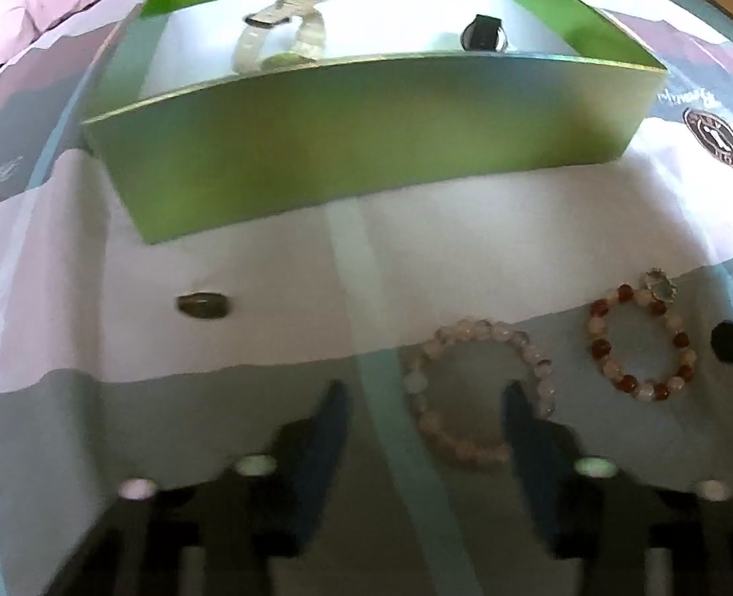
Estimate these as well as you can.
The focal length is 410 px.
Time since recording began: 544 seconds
Please tell me the depth of point (694, 282) as seen from the camera. Roughly is fine. Write numbers in words. Seven inches.
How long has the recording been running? 544 seconds
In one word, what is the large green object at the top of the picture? Box
What's the depth to point (371, 453)? Roughly is fine. Write numbers in words. Five inches.
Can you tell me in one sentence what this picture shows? A gripper hovers over a striped cloth with two beaded bracelets and a small dark object on it, near an open green box holding a few items.
Which of these two is further from the camera: point (586, 259), the green box near (370, 121)? Point (586, 259).
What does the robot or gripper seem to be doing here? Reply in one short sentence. It seems to be reaching for a beaded bracelet, perhaps to put it in the box.
What's the distance from my viewpoint to the black watch near (484, 34)? Roughly is fine. Write numbers in words. Eight inches.
